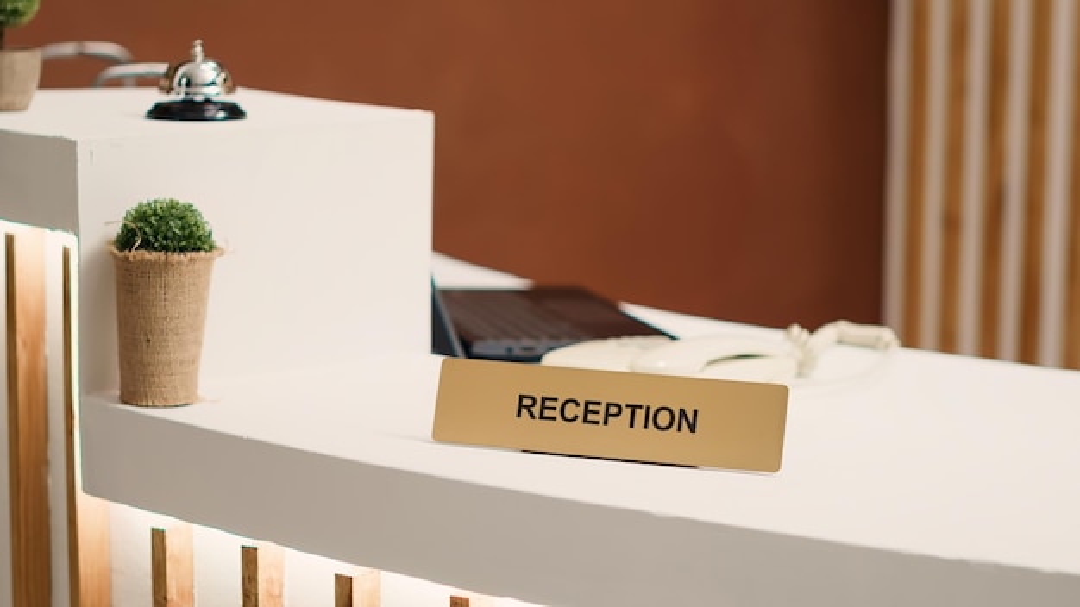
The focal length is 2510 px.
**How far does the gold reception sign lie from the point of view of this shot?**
186 cm

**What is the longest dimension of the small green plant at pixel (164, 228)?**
7 cm

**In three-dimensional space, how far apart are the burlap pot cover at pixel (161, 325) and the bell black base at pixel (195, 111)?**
24 cm

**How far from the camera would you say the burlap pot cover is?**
198 cm

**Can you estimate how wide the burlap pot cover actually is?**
7 cm

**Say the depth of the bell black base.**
214 cm

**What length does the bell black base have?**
8 cm

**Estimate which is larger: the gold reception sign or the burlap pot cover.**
the gold reception sign

